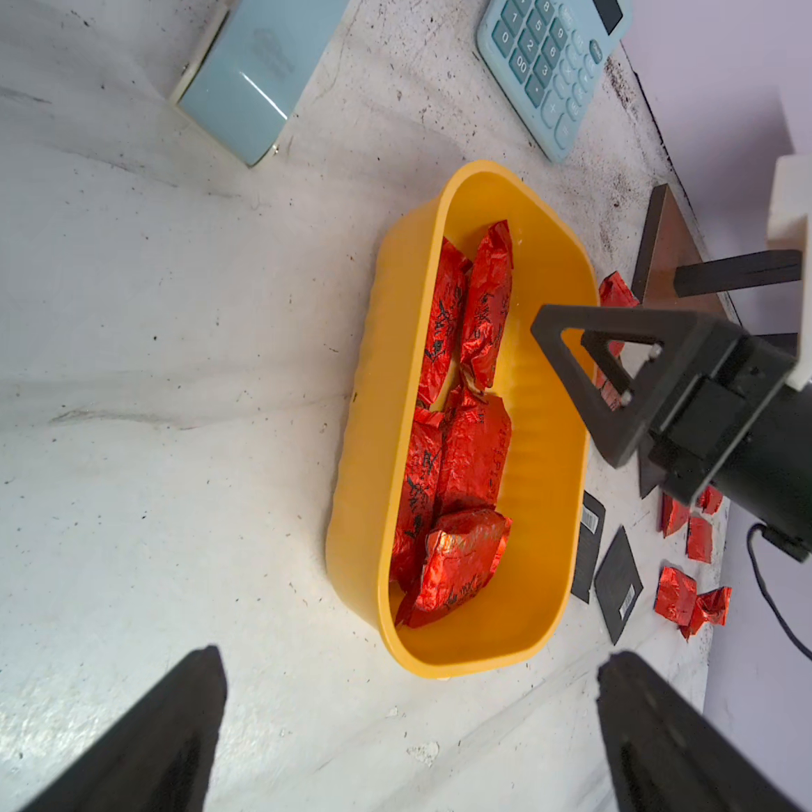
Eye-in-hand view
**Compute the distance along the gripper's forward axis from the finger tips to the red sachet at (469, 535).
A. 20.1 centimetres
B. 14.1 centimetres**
B

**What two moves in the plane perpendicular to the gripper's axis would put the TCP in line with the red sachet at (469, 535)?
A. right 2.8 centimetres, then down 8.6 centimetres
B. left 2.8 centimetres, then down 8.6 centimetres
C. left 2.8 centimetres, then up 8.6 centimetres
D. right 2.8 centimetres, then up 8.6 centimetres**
A

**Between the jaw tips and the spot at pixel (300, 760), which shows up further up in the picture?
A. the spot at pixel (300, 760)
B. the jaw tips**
B

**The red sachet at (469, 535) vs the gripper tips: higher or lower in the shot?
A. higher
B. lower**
A

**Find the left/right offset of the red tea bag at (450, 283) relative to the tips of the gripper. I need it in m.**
right 0.019 metres

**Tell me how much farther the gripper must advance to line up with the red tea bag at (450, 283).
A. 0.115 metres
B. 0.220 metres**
B

